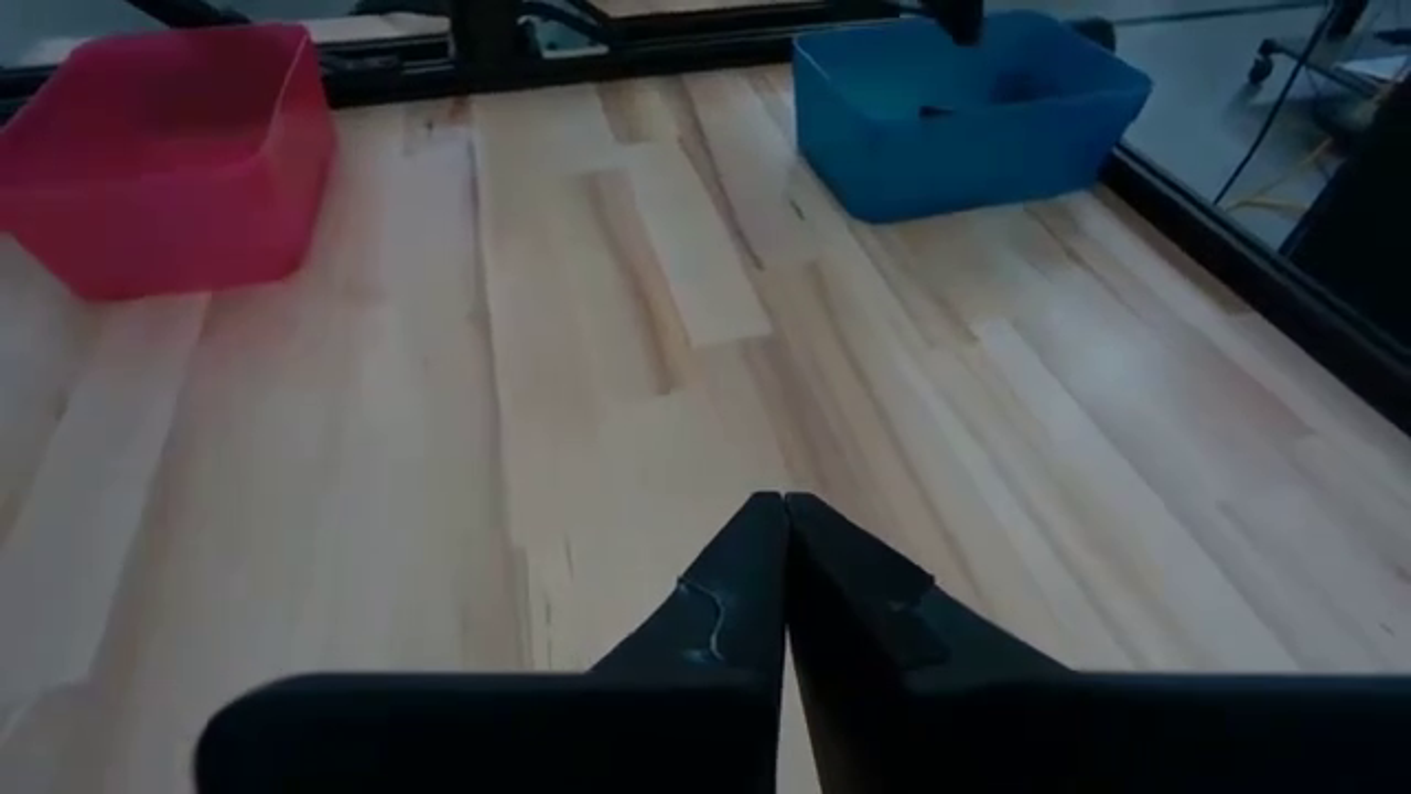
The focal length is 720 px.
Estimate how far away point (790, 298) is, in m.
0.373
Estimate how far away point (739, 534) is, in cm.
8.8
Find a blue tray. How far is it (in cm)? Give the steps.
Position in the image: (949, 129)
Opposite edges: (799, 135), (1150, 81)
Apparent size = √((1150 − 799)² + (135 − 81)²) = 355 px
True size ≈ 20.3 cm
Depth = focal length × true size ÷ apparent size = 720 × 20.3 ÷ 355 = 41.2 cm
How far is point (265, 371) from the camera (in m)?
0.333
